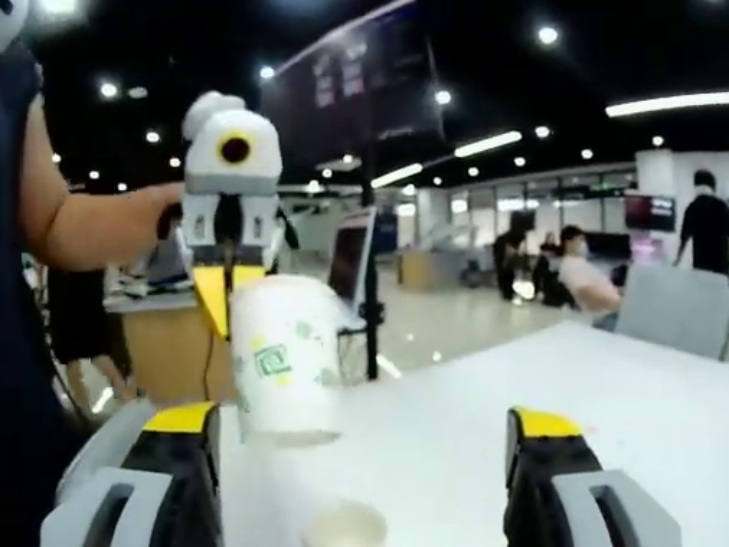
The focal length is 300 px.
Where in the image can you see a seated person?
[575, 277]

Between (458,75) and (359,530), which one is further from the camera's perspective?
(458,75)

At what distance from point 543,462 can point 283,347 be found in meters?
0.119

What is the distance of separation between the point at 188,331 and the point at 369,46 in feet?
5.987

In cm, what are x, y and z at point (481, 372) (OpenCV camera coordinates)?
(29.2, 24.3, 68.9)

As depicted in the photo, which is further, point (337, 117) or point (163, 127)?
point (163, 127)

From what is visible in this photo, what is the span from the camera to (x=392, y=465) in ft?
1.279

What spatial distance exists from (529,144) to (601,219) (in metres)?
1.937

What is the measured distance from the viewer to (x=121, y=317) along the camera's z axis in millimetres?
1487

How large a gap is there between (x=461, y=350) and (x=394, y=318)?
1284mm

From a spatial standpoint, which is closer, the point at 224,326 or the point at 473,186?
the point at 224,326

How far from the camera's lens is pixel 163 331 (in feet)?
5.280

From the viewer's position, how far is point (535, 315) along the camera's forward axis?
12.453 feet

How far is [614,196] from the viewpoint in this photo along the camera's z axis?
12.787 ft

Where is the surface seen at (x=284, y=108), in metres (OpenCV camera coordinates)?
(-0.223, -0.466, 0.749)

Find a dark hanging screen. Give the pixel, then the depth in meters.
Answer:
(358, 85), 0.573 meters

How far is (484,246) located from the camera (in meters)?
5.444

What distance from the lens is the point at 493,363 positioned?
2.400ft

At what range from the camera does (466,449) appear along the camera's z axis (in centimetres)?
41.1
